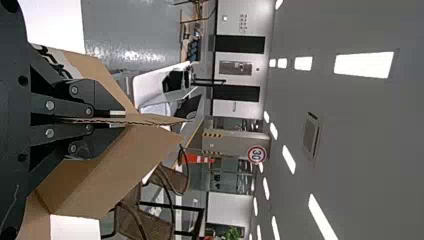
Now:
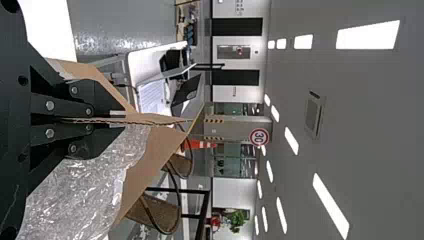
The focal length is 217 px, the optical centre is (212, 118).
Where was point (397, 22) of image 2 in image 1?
[391, 53]
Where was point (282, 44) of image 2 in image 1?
[283, 63]
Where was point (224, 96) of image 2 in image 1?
[224, 111]
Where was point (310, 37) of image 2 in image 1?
[310, 59]
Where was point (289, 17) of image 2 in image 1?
[290, 38]
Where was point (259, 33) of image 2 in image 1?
[261, 51]
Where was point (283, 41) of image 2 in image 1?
[284, 61]
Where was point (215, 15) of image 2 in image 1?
[219, 32]
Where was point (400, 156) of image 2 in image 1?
[394, 183]
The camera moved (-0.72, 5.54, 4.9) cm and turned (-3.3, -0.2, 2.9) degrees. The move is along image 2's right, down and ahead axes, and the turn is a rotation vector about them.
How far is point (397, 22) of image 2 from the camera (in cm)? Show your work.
In image 1: (391, 53)
Lens distortion: small
Corrected for the turn = (391, 53) rotated by (3.3, 0.2, -2.9) degrees = (392, 30)
Disparity in y = 30 - 22 = 8 px, too small to triangulate
Depth ≈ 207.6 cm
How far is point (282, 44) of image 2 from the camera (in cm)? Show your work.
In image 1: (283, 63)
Lens distortion: small
Corrected for the turn = (283, 63) rotated by (3.3, 0.2, -2.9) degrees = (282, 46)
Disparity in y = 46 - 44 = 2 px, too small to triangulate
Depth ≈ 667.1 cm
